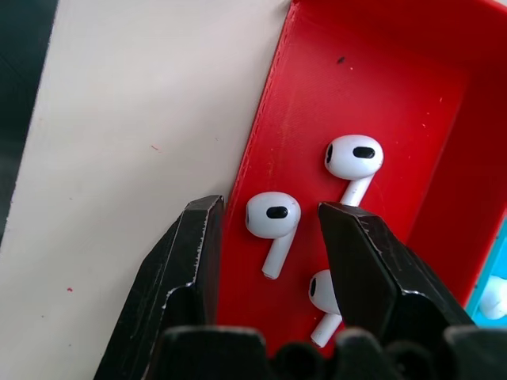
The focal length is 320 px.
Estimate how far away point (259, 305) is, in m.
0.116
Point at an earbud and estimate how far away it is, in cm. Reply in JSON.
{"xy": [273, 213], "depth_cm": 9.8}
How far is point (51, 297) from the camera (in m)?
0.108
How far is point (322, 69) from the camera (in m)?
0.106
